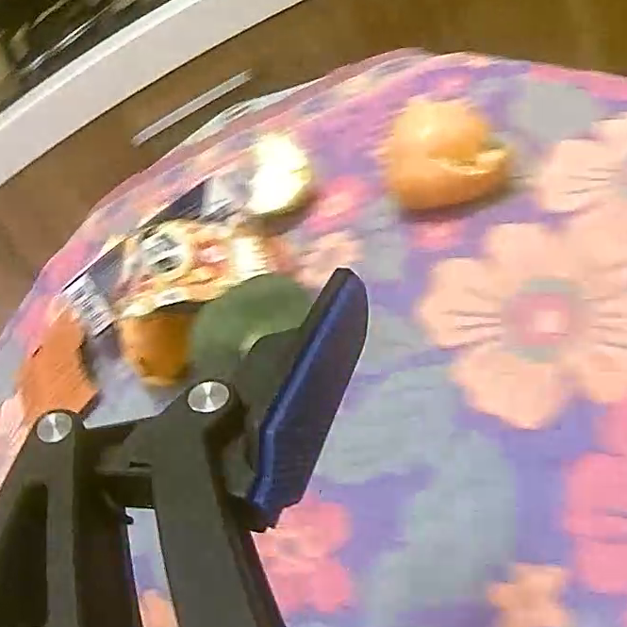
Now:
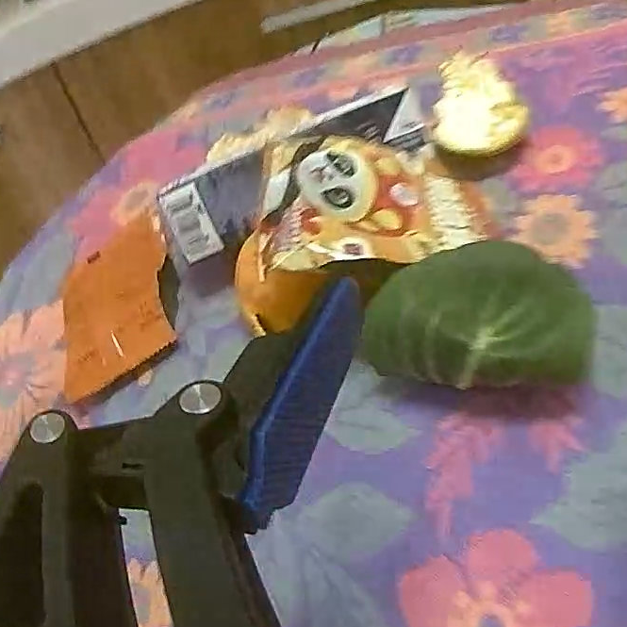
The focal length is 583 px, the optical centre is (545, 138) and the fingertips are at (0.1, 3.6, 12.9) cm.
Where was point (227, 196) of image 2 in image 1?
[108, 279]
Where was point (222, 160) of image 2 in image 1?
[102, 254]
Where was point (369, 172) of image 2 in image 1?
[188, 242]
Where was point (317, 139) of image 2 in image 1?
[154, 225]
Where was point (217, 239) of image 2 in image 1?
[108, 313]
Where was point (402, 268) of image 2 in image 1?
[206, 303]
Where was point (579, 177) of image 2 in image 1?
[353, 215]
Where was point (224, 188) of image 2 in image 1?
[106, 273]
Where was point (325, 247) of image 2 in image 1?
[151, 299]
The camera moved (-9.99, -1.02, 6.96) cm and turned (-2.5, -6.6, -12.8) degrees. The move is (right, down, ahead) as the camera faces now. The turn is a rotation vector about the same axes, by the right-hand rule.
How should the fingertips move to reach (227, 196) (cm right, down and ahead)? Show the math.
Same point in image 1: (108, 279)
Lens distortion: too large to triangulate
Depth ~ 23.7 cm
Right of the camera ~ -14.5 cm
Down from the camera ~ 2.7 cm
Offset = (right, down, depth) - fingertips = (-14.5, 2.7, 23.7) - (0.1, 3.6, 12.9) = (-14.6, -0.9, 10.8) cm
If I closed now, would that point be between the fingertips? no
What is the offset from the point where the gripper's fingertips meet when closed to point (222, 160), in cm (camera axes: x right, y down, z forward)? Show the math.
Same point in image 1: (102, 254)
Lens distortion: too large to triangulate
Depth ~ 23.7 cm
Right of the camera ~ -14.8 cm
Down from the camera ~ 1.0 cm
Offset = (right, down, depth) - fingertips = (-14.8, 1.0, 23.7) - (0.1, 3.6, 12.9) = (-14.9, -2.6, 10.8) cm
If I closed now, would that point be between the fingertips? no
